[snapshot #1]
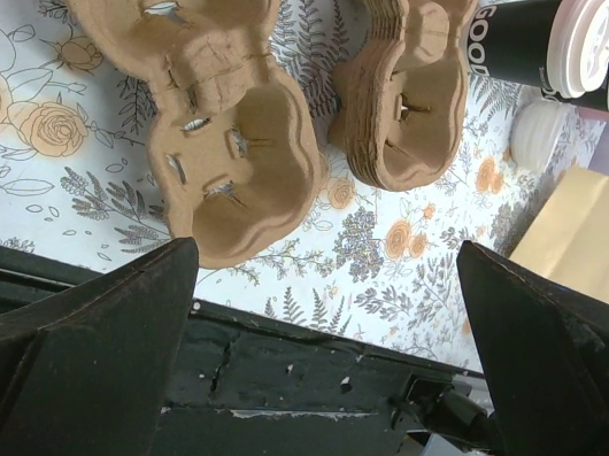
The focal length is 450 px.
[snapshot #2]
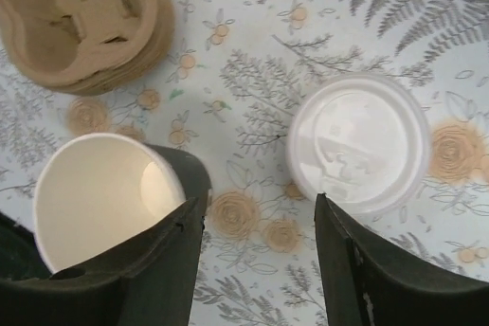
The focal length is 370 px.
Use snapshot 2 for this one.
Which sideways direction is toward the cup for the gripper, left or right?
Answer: left
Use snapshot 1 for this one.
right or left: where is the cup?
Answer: right
